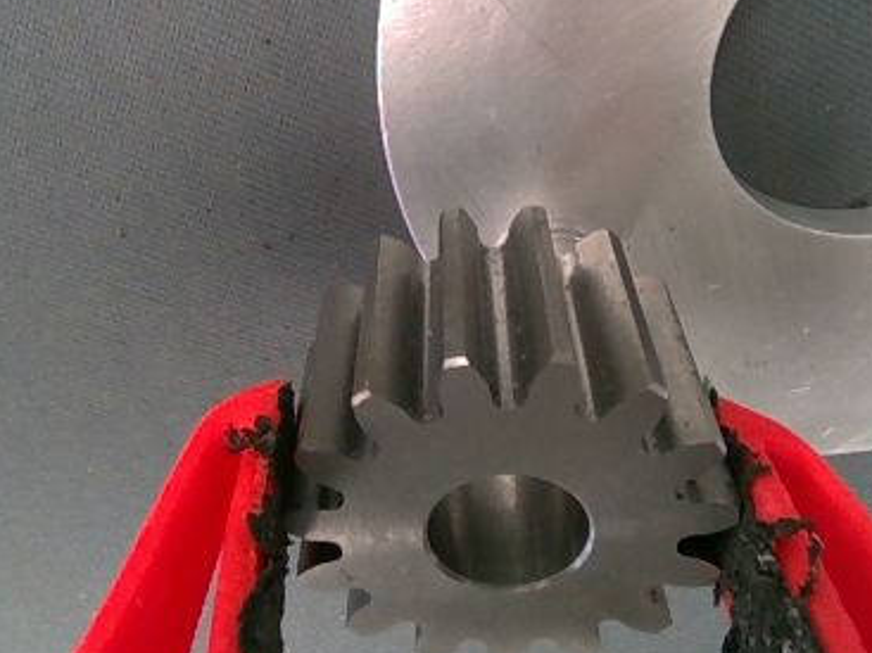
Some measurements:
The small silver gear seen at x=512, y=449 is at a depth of 8.0 centimeters.
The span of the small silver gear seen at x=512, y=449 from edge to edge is 3.7 centimeters.
